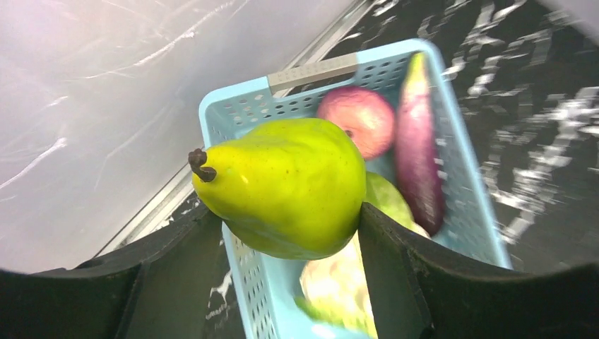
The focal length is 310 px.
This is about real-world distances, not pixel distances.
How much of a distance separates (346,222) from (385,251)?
0.03 meters

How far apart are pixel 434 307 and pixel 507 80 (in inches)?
14.51

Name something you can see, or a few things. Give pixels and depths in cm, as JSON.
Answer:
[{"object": "green pear", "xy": [289, 176], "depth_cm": 10.7}, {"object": "purple eggplant", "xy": [417, 155], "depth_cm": 27.2}, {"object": "blue lattice basket", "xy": [233, 99], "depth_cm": 26.9}, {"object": "pinkish fruit", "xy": [357, 116], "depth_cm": 27.6}]

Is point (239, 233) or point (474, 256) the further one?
point (474, 256)

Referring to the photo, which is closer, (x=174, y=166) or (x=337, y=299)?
(x=337, y=299)

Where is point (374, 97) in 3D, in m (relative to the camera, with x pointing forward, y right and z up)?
(0.282, 0.074, 0.069)

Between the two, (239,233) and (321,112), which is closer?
(239,233)

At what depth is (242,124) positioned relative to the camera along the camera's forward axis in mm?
322

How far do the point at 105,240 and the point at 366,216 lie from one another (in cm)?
35.9

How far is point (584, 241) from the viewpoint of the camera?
1.021 ft

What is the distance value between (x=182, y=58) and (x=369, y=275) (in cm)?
21.3

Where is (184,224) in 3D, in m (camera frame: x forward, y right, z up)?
(0.107, -0.038, -0.018)

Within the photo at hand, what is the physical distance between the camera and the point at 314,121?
0.14 m

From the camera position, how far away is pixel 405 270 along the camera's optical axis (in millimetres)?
84

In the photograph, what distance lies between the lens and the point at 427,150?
0.888 ft

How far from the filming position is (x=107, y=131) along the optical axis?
23.5cm

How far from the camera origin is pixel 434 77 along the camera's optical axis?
0.846ft

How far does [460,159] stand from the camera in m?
0.25
